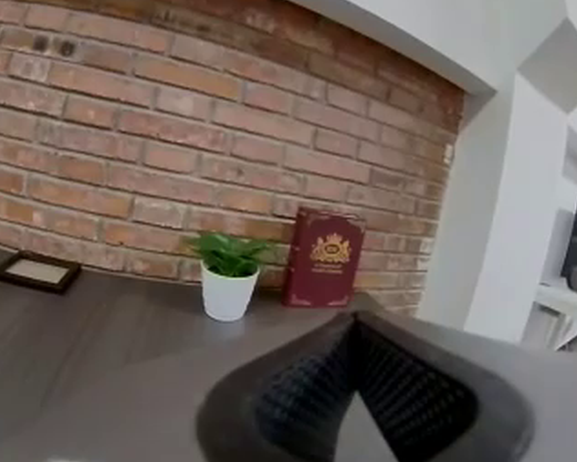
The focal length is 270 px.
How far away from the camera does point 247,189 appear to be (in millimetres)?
613

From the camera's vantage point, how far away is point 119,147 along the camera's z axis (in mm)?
521

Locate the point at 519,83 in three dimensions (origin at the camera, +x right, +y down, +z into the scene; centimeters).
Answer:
(64.0, -40.1, 52.4)

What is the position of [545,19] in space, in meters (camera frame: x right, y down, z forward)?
(0.665, -0.546, 0.388)

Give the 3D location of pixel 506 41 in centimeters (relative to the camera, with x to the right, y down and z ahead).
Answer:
(62.2, -54.1, 51.5)

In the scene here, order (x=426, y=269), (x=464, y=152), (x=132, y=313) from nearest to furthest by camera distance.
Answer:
(x=132, y=313) → (x=464, y=152) → (x=426, y=269)

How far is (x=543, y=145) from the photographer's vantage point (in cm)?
60.8

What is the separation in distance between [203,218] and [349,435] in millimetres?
481

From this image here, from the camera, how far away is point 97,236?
21.85 inches

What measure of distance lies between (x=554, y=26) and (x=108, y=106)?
1089mm

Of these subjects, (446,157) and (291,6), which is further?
(446,157)

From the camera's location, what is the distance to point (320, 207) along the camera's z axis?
671 mm

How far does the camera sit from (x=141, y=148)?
53.4 centimetres

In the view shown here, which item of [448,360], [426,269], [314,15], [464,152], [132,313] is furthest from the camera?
[426,269]

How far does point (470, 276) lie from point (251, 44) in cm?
82.7

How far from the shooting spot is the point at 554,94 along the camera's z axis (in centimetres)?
55.8

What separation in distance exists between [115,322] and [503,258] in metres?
0.925

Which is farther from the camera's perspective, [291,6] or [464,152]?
[464,152]

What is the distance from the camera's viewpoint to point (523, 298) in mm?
746

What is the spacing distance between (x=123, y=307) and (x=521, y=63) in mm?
1100

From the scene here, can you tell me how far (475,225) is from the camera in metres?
0.664

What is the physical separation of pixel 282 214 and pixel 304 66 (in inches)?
13.92

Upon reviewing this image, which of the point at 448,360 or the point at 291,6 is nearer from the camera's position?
the point at 448,360
